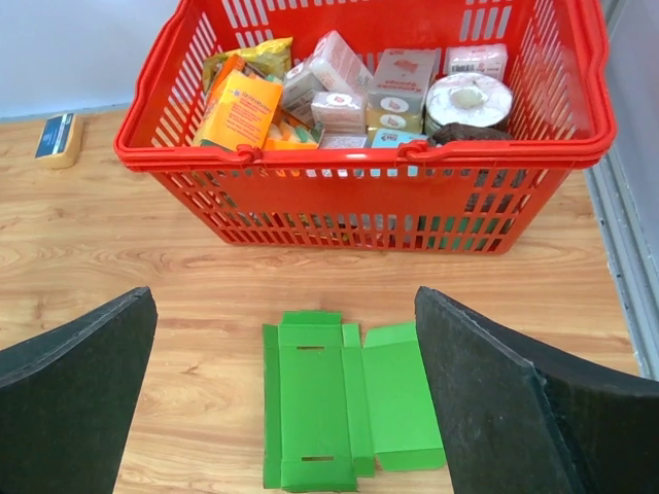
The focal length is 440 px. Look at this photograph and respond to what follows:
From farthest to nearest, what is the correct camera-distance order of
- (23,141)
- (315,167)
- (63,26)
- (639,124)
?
(23,141), (63,26), (639,124), (315,167)

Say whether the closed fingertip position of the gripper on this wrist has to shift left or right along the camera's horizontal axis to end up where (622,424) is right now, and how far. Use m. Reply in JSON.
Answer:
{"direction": "right", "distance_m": 0.059}

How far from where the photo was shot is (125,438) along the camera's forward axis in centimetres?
11.8

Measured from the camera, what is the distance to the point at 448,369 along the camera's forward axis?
0.121 m

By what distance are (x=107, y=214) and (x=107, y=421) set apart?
68.2 cm

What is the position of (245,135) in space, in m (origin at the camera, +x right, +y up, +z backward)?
(-0.097, 0.128, -0.500)

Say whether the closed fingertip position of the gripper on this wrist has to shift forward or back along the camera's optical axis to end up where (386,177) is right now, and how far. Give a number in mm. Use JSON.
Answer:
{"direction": "forward", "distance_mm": 278}

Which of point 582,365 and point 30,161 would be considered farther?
point 30,161

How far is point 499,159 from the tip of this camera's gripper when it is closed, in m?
0.283

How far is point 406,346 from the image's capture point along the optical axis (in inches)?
20.90

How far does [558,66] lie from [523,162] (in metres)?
0.146

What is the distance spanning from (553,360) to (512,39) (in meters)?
0.602

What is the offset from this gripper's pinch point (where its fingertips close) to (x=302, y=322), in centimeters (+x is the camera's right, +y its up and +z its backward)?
(-1.4, -7.6, -39.4)

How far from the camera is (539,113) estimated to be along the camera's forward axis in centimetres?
49.4

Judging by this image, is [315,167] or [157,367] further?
[157,367]

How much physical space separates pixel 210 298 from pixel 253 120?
0.250 meters

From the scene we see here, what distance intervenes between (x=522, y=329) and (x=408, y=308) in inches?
5.06

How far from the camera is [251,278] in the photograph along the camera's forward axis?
0.608m

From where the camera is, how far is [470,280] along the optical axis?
0.566 m

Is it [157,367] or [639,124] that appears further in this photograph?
[639,124]

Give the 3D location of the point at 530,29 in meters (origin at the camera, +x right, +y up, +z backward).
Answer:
(0.237, 0.259, -0.546)

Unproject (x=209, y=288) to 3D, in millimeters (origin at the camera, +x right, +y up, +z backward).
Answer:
(-170, -59, -609)

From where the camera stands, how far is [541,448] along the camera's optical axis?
79 millimetres

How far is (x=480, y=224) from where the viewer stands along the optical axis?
1.654 ft

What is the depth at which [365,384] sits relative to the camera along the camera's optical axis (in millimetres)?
519

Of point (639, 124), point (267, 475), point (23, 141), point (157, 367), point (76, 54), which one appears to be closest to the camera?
point (267, 475)

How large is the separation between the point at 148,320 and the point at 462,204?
379 mm
